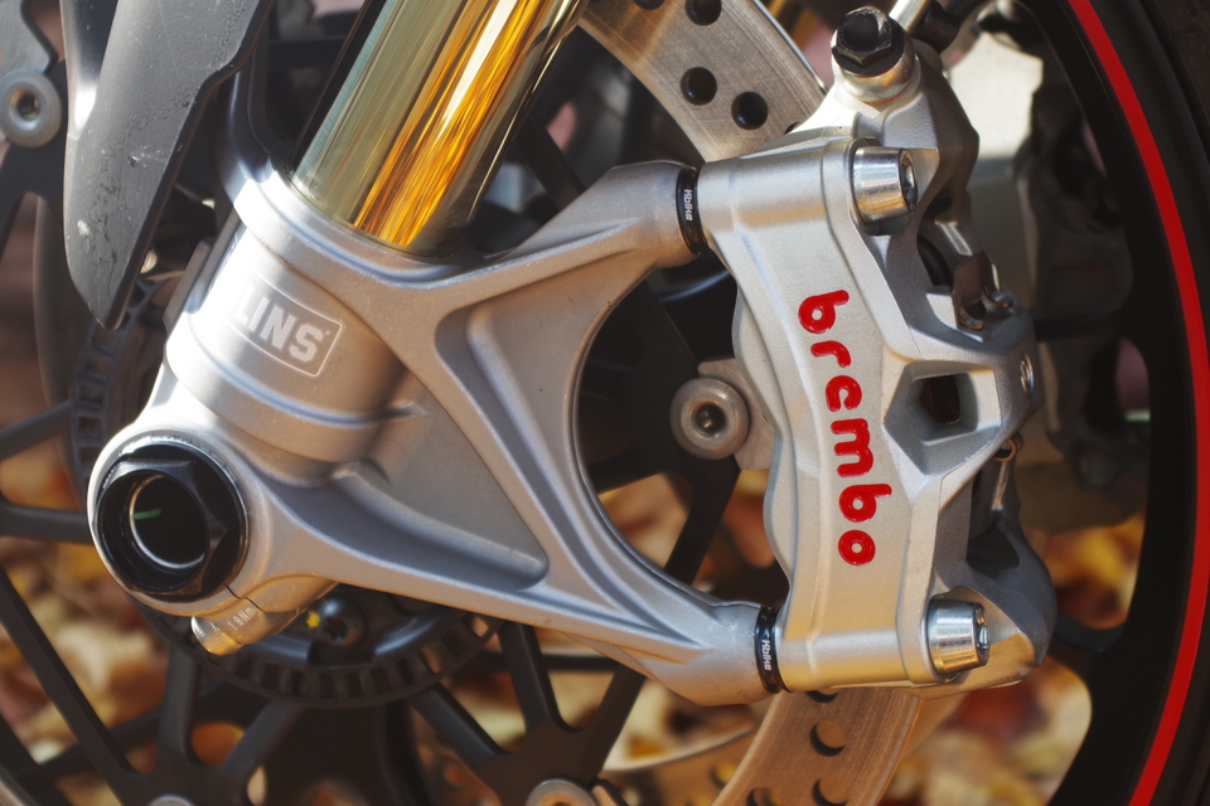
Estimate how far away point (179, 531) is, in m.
0.612
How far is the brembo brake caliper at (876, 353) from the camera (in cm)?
60.8
